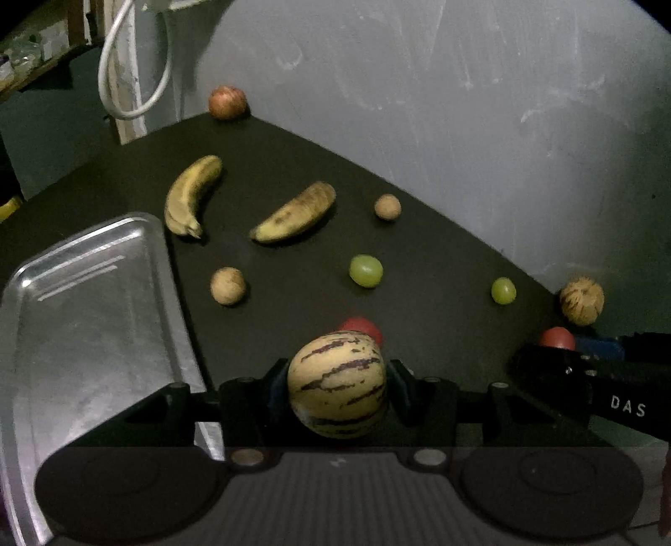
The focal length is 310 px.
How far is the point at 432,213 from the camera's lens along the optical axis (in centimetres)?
34.7

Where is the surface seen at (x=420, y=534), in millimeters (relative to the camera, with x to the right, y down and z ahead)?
(13, 38, 37)

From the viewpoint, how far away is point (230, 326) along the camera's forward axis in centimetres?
22.2

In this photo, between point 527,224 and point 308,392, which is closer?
point 308,392

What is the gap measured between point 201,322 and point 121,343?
7.0cm

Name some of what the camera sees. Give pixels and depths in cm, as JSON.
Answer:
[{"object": "grey wall", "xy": [460, 104], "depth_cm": 26.1}, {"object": "dark table", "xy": [294, 160], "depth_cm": 37.6}, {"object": "striped yellow melon", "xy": [336, 384], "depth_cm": 12.4}, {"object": "steel tray", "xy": [84, 301], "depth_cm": 20.8}, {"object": "reddish fruit", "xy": [227, 101], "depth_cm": 39.9}]

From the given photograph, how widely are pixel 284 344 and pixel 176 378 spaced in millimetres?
83

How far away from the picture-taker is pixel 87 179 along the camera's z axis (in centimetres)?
30.9

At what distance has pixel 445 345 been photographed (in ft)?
0.785

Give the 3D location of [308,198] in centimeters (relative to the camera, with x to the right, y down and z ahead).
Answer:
(-2.9, -8.3, 27.5)

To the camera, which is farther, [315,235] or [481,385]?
[315,235]

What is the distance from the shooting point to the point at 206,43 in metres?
0.414

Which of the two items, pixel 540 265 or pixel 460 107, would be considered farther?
pixel 540 265

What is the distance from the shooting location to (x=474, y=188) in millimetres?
311

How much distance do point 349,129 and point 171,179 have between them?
235 mm

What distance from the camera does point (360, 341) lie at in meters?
0.138

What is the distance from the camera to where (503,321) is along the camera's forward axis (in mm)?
264

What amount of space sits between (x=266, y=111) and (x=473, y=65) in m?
0.336
